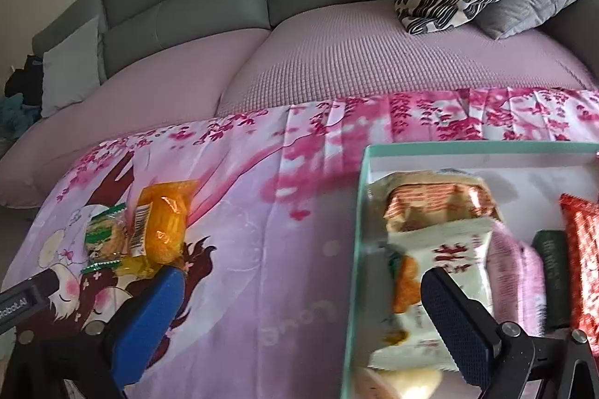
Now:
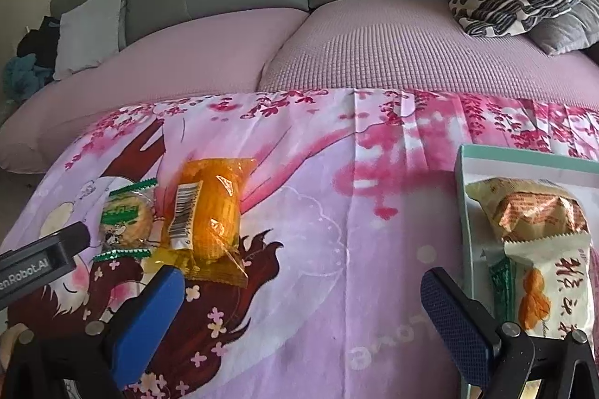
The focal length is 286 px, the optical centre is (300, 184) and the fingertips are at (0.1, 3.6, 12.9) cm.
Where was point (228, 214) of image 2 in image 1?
[173, 227]
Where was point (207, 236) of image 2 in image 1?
[156, 244]
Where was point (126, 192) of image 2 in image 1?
[103, 216]
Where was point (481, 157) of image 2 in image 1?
[390, 155]
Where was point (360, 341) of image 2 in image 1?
[270, 322]
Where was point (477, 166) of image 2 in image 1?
[385, 163]
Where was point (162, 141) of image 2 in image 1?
[132, 171]
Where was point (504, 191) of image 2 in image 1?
[394, 185]
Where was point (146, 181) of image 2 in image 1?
[118, 206]
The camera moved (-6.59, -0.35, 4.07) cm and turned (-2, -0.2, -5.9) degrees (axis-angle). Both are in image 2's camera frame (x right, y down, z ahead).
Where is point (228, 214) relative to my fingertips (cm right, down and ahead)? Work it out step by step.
In image 1: (173, 227)
Lens distortion: too large to triangulate
Depth ≈ 19.8 cm
Right of the camera = (x - centre x) × depth / focal length = (228 - 300) × 19.8 / 286 = -5.0 cm
Down from the camera = (y - centre y) × depth / focal length = (214 - 184) × 19.8 / 286 = 2.1 cm
From the fingertips = (right, down, depth) - fingertips = (-5.0, 2.1, 19.8) - (0.1, 3.6, 12.9) = (-5.1, -1.5, 6.9) cm
Would closing now pinch that exact spot? no
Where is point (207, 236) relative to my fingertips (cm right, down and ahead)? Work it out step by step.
In image 1: (156, 244)
Lens distortion: too large to triangulate
Depth ≈ 18.0 cm
Right of the camera ≈ -6.2 cm
Down from the camera ≈ 3.4 cm
From the fingertips = (right, down, depth) - fingertips = (-6.2, 3.4, 18.0) - (0.1, 3.6, 12.9) = (-6.3, -0.2, 5.1) cm
Would closing now pinch that exact spot? no
